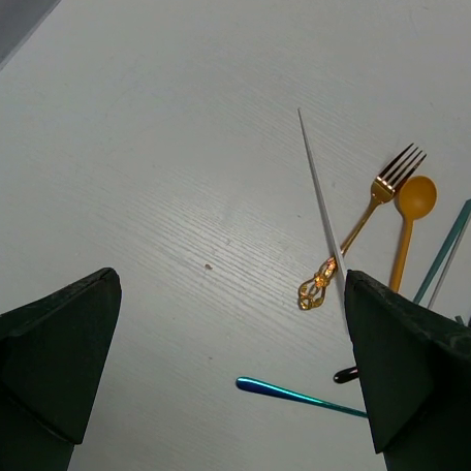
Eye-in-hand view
How far in front of the end effector tip, along its axis, is the iridescent spoon at (247, 383)?
Answer: Around 40mm.
Is the teal chopstick at (470, 205) on the left or right of the gripper as seen in the photo?
Answer: Right.
What side-to-side motion aligns the claw with the iridescent spoon at (247, 383)?
Answer: Right: 7mm.
What is the current distance between the fingertips and the gold fork at (401, 168)?
Answer: Around 340mm.
Camera-to-teal chopstick at (470, 205) range?
Answer: Around 442mm.
